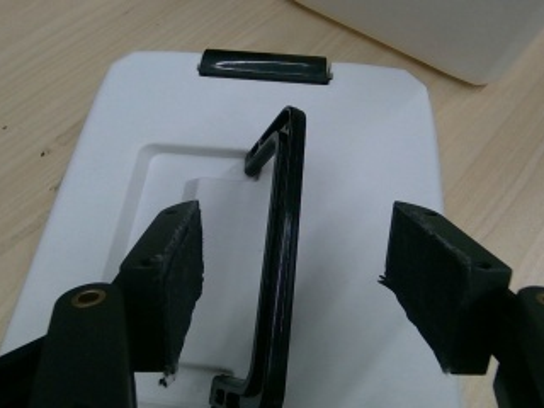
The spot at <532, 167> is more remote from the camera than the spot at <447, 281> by 5.0 inches.
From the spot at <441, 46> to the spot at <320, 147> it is 4.0 inches.
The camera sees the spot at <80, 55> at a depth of 9.4 inches.
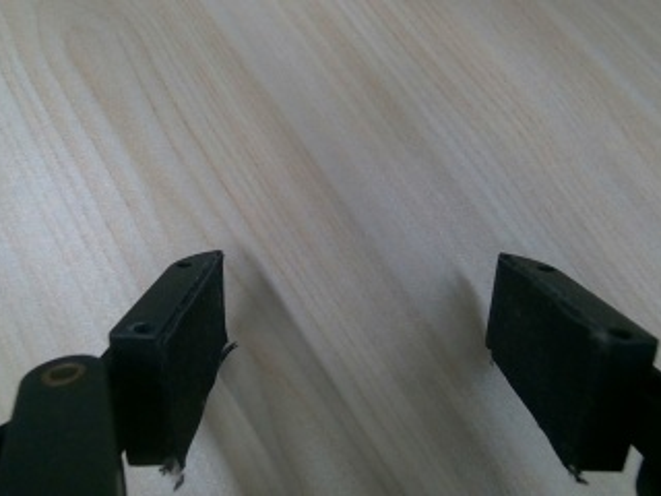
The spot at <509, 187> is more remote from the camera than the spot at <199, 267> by 1.4 inches.
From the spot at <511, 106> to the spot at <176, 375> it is 4.3 inches.
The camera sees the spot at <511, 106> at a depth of 4.9 inches.
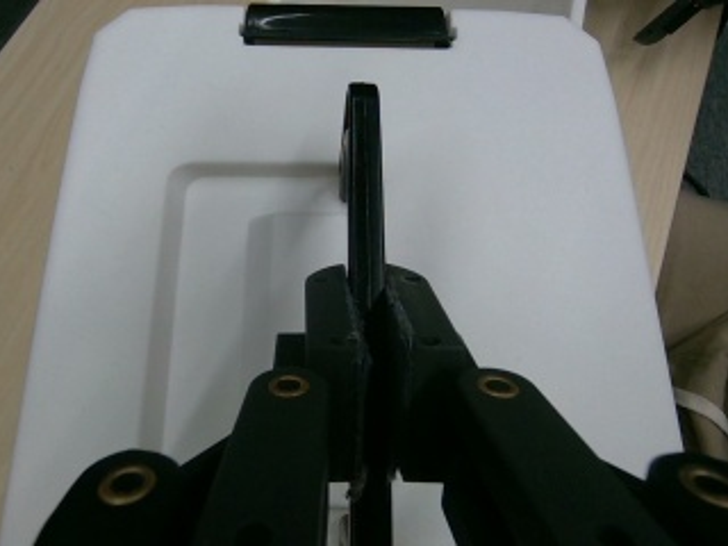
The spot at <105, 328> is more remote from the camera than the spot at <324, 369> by 2.4 inches.
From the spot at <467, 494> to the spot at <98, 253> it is 5.3 inches.
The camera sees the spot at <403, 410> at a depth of 3.2 inches.
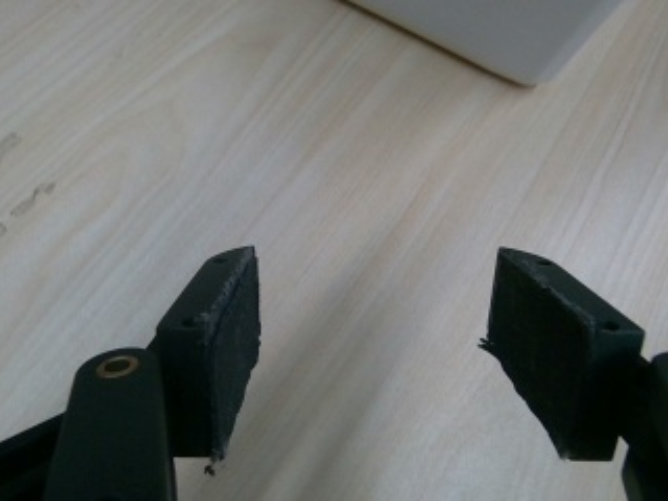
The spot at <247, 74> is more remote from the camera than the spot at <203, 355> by 5.2 inches.
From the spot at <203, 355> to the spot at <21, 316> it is 5.1 inches.
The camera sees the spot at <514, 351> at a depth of 3.6 inches.
